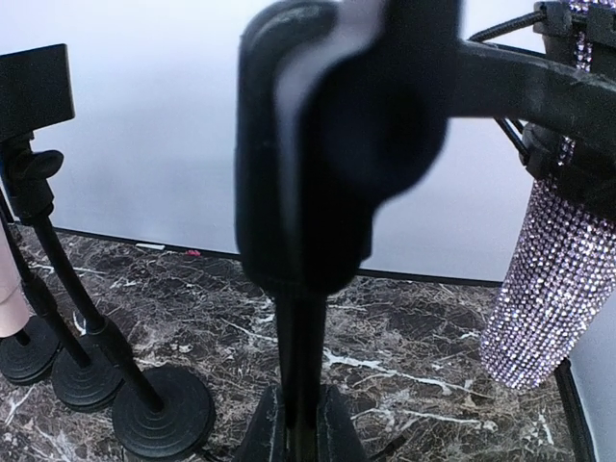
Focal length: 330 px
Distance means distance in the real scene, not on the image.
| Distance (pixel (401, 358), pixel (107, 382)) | 32.6 cm. |
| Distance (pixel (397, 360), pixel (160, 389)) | 25.7 cm. |
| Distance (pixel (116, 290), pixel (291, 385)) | 44.9 cm. |
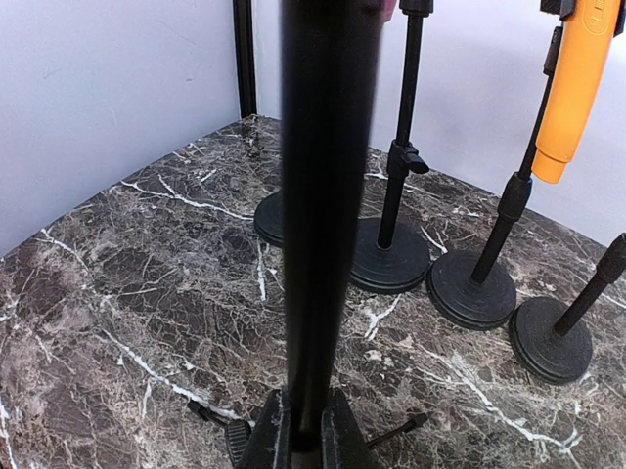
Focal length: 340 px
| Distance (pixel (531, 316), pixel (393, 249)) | 17.4 cm. |
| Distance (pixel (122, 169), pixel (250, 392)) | 49.3 cm. |
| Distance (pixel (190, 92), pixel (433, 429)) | 68.3 cm. |
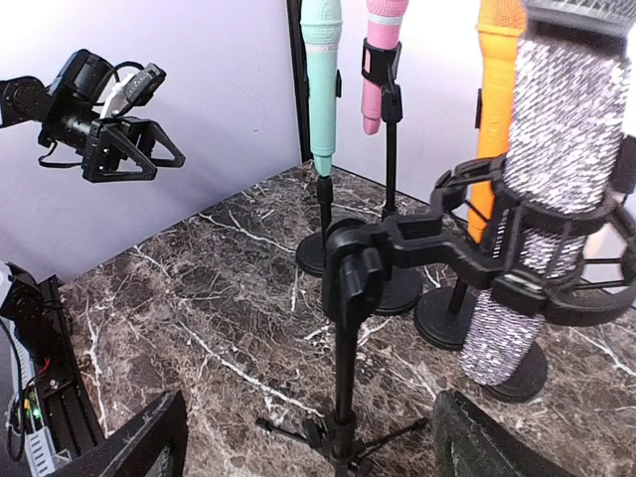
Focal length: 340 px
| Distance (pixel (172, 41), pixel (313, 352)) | 62.9 cm. |
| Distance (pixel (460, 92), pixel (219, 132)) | 52.3 cm. |
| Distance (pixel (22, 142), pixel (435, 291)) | 75.2 cm. |
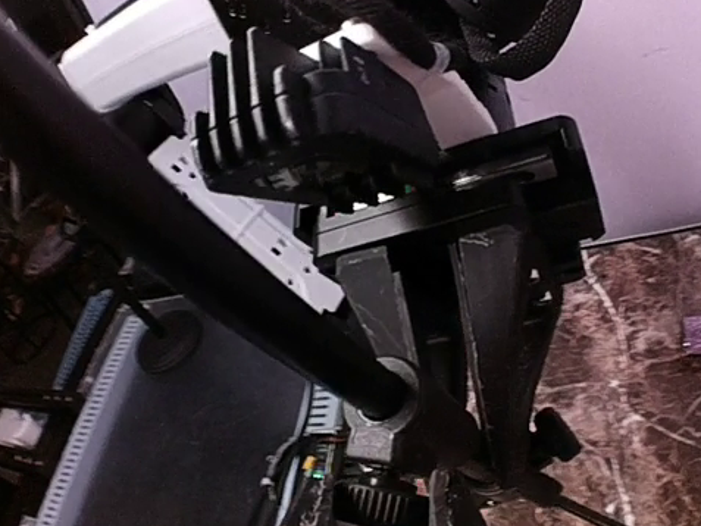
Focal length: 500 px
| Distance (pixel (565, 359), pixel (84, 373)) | 68.6 cm. |
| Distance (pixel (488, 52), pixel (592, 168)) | 42.3 cm. |
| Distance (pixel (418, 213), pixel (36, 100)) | 11.5 cm. |
